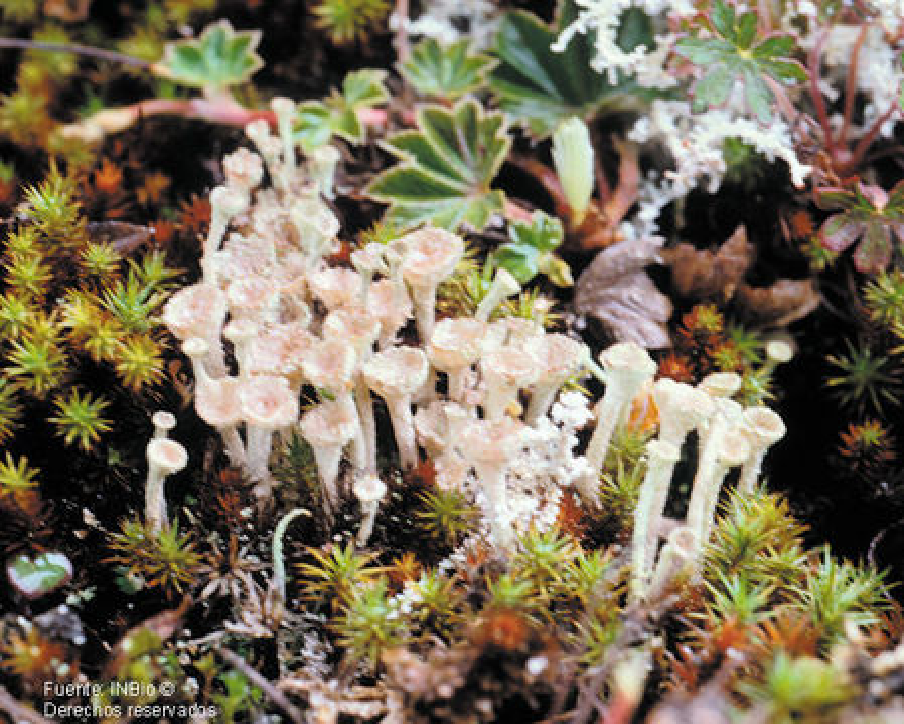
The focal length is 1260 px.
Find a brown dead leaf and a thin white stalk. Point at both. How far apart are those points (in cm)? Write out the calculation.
Brown dead leaf: at (627, 294), depth: about 14.1 cm
Thin white stalk: at (651, 511), depth: about 12.0 cm
Difference in the image plane: about 2.2 cm
Depth difference = 14.1 - 12.0 = 2.1 cm
Total distance = sqrt(difference in the image plane^2 + depth difference^2) = sqrt(2.2^2 + 2.1^2) = 3.0 cm
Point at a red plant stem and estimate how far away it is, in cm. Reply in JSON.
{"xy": [192, 109], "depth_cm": 15.7}
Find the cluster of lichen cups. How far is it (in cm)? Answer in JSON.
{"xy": [425, 377], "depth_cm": 11.9}
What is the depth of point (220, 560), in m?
0.118
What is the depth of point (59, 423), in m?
0.122
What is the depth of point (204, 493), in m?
0.121
